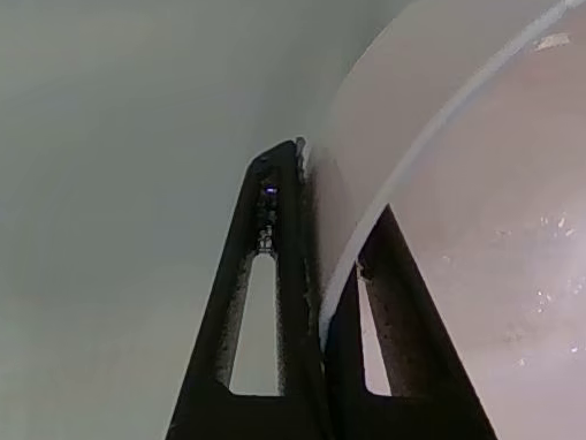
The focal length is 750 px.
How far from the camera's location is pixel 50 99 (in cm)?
31.5

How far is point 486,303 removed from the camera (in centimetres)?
18.9

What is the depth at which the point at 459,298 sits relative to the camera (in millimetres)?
187

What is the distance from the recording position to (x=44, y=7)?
12.04 inches

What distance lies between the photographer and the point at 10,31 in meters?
0.30

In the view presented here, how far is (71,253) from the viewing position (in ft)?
1.07

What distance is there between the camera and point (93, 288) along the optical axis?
1.088 ft

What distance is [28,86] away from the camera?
12.23 inches

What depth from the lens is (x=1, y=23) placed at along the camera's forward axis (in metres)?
0.30
